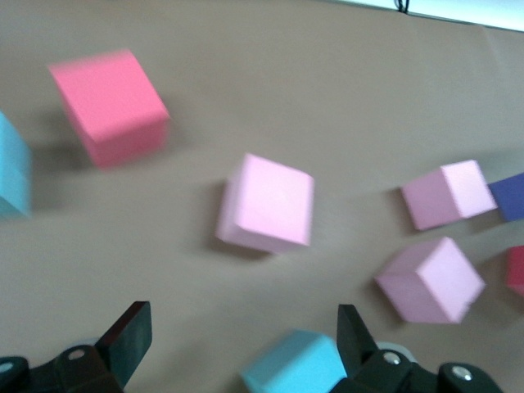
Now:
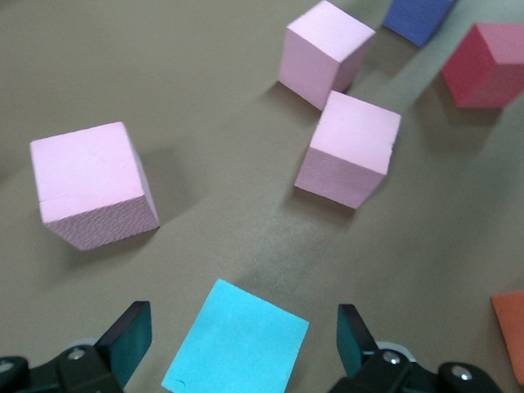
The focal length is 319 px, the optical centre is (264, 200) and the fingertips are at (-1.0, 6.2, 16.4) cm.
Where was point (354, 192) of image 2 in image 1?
[419, 314]
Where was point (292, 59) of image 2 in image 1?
[425, 185]
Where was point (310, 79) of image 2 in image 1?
[428, 208]
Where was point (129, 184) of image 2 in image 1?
[297, 230]
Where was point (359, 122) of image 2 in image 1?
[454, 273]
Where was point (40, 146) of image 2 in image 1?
[257, 165]
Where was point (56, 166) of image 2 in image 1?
[260, 186]
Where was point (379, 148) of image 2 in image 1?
[457, 300]
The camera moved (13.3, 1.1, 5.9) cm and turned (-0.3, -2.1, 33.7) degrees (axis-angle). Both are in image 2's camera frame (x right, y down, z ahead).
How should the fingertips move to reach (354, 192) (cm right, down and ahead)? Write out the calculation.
In image 1: (419, 314)
Lens distortion: small
With the camera's turn undone = (419, 314) rotated by (0.3, 2.1, -33.7) degrees = (471, 204)
Disparity in x = 471 - 354 = 117 px
Pixels from centre = 471 - 264 = 207 px
Depth = (focal length * move right - pixels from centre * move ahead) / disparity = (319 * 13.3 - 207 * 5.9) / 117 = (4242.7 - 1221.3) / 117 = 3021.4 / 117 = 25.8 cm
Right of the camera = (x - centre x) * depth / focal length = (354 - 264) * 25.8 / 319 = 7.3 cm
Down from the camera = (y - centre y) * depth / focal length = (192 - 200) * 25.8 / 319 = -0.6 cm
Offset = (right, down, depth) - fingertips = (7.3, -0.6, 25.8) - (-1.0, 6.2, 16.4) = (8.3, -6.8, 9.4) cm
If I closed now, would that point be between the fingertips? no
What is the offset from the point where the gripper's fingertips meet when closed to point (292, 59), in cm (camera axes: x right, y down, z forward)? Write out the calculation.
In image 1: (425, 185)
Lens distortion: small
With the camera's turn undone = (425, 185) rotated by (0.3, 2.1, -33.7) degrees = (403, 91)
Disparity in x = 403 - 292 = 111 px
Pixels from centre = 403 - 264 = 139 px
Depth = (focal length * move right - pixels from centre * move ahead) / disparity = (319 * 13.3 - 139 * 5.9) / 111 = (4242.7 - 820.1) / 111 = 3422.6 / 111 = 30.8 cm
Right of the camera = (x - centre x) * depth / focal length = (292 - 264) * 30.8 / 319 = 2.7 cm
Down from the camera = (y - centre y) * depth / focal length = (59 - 200) * 30.8 / 319 = -13.6 cm
Offset = (right, down, depth) - fingertips = (2.7, -13.6, 30.8) - (-1.0, 6.2, 16.4) = (3.7, -19.8, 14.4) cm
If I closed now, would that point be between the fingertips? no
